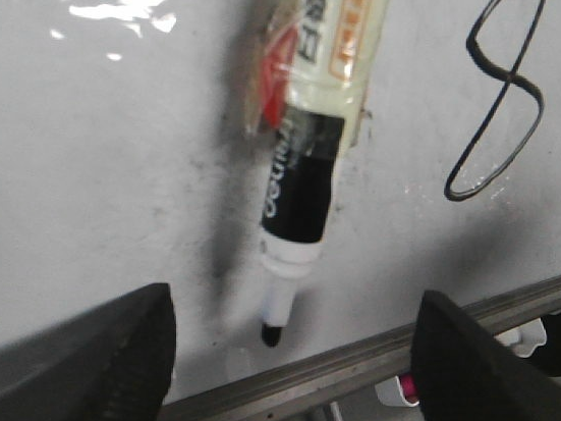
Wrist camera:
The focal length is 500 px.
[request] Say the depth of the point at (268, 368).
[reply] 17.0 centimetres
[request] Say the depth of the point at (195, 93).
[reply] 11.1 centimetres
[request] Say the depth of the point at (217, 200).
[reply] 12.8 centimetres
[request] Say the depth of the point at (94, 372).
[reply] 8.0 centimetres
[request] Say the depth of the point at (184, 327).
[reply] 14.2 centimetres
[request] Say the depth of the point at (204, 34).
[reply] 10.5 centimetres
